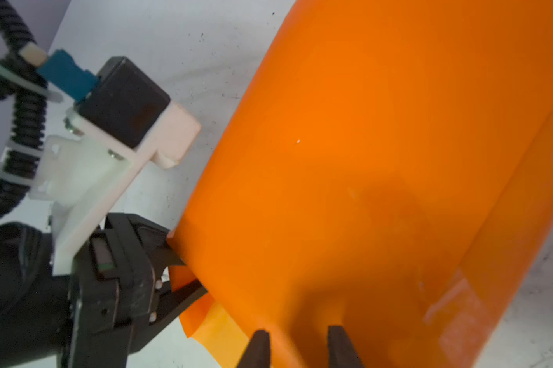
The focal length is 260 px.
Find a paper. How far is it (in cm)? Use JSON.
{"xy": [372, 127], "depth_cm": 10.7}
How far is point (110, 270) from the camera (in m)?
0.115
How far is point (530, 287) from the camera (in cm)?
14.4
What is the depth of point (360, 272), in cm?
10.1
